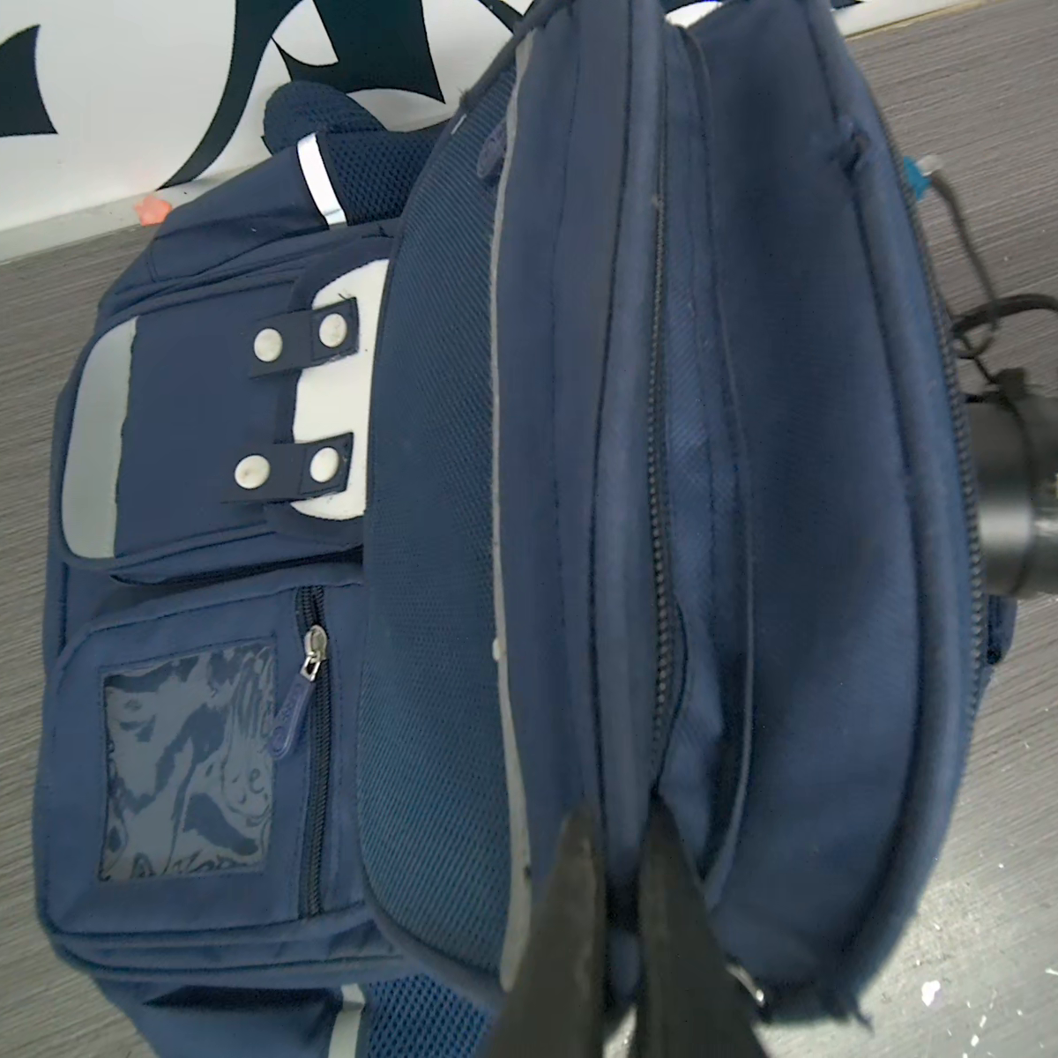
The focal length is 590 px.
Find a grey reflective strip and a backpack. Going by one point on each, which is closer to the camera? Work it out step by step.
Grey reflective strip: at (102, 391), depth ≈ 29.7 cm
Backpack: at (590, 526), depth ≈ 8.6 cm
Depths: 8.6 < 29.7
Closer: backpack
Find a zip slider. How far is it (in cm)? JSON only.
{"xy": [296, 703], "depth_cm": 25.1}
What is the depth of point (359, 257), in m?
0.280
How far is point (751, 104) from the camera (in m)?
0.112
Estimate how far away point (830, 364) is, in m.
0.096
